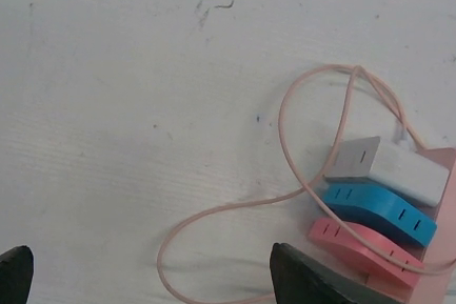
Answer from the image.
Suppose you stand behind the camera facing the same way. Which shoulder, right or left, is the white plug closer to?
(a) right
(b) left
a
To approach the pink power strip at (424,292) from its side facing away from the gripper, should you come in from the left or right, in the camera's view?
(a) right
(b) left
a
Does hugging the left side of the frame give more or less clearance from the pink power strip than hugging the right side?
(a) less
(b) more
b
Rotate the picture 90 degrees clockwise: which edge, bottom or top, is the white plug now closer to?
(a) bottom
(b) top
a
